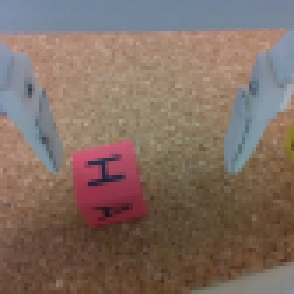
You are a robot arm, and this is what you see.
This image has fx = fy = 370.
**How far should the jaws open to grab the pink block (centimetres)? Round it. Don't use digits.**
three centimetres

